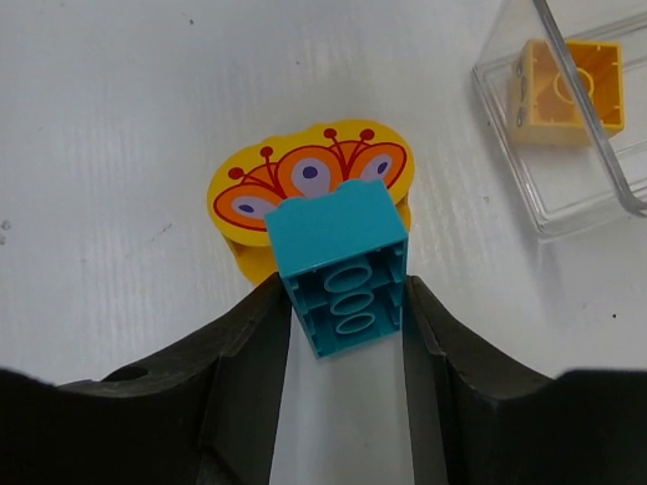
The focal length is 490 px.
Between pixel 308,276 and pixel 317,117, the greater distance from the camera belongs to pixel 317,117.
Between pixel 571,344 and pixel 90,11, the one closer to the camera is pixel 571,344.
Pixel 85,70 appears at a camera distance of 19 cm.
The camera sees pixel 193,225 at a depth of 18 cm.
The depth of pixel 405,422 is 17 cm.
